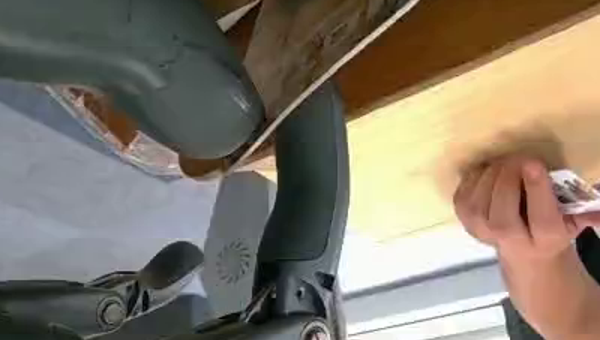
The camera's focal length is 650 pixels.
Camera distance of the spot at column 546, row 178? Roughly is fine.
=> 49 centimetres.
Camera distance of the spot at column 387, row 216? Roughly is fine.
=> 60 centimetres.
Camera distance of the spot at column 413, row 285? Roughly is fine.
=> 358 centimetres.
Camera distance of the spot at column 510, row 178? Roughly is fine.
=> 49 centimetres.
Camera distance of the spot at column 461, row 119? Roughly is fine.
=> 45 centimetres.
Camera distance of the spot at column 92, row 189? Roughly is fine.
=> 216 centimetres.
